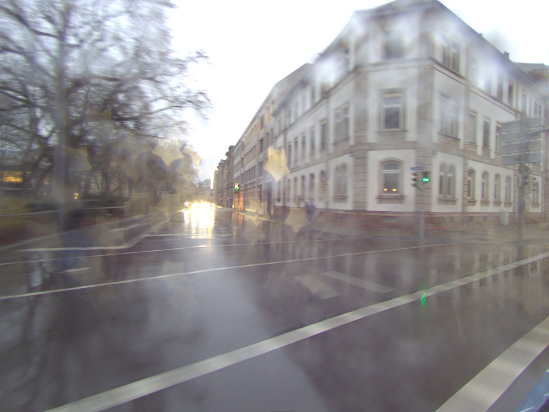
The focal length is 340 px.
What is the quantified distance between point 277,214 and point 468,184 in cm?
2256

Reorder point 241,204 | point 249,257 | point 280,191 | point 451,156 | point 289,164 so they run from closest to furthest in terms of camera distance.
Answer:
point 249,257 → point 451,156 → point 289,164 → point 280,191 → point 241,204

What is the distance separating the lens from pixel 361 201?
19.8 m

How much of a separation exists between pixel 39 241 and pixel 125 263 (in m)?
5.75

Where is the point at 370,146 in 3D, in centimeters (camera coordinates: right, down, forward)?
(557, -332, 1950)

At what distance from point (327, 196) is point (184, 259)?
17218mm

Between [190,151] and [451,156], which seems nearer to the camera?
[451,156]

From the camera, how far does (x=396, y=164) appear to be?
63.1ft

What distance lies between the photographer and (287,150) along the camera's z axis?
3735 cm

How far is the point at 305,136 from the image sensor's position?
30646mm

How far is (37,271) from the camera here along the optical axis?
23.3 feet

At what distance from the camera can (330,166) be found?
24.3 meters

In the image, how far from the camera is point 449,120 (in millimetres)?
19871

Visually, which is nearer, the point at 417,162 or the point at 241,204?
the point at 417,162

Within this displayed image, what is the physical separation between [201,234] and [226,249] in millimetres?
4674

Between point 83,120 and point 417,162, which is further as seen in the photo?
point 83,120

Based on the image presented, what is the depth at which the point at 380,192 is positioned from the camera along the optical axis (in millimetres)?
19415

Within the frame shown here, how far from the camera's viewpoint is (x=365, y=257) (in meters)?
19.6

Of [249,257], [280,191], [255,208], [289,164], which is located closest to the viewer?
[249,257]

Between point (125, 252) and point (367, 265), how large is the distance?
1381 centimetres

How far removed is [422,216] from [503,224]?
43.2 ft

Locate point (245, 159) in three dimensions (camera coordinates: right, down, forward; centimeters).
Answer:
(-593, -931, 7108)

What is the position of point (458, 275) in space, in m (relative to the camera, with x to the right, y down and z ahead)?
(11.22, 4.10, 20.53)
